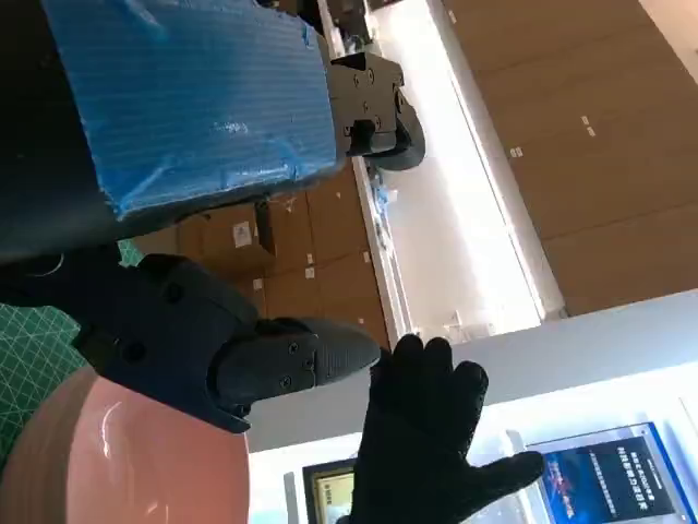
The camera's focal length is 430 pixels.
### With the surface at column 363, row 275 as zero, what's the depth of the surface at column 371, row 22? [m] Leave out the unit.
0.97

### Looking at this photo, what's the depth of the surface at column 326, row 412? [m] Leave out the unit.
0.95

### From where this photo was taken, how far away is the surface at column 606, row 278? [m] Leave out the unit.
1.59

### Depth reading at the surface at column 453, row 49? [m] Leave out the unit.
2.33

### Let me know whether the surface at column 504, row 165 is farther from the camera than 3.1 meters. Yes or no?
No

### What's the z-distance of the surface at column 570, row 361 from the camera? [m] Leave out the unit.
0.90

